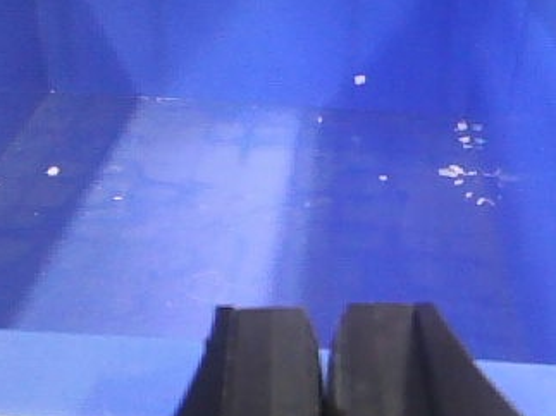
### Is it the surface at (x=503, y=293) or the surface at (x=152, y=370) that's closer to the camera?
the surface at (x=152, y=370)

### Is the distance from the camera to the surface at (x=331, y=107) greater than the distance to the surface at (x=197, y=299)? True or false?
true

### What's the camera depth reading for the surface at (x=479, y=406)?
about 89 millimeters

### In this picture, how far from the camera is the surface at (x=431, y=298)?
about 440 millimeters

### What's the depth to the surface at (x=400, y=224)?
about 491 millimeters

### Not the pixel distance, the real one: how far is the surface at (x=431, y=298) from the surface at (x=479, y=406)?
about 357 millimeters

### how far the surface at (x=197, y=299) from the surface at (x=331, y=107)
about 229 millimeters

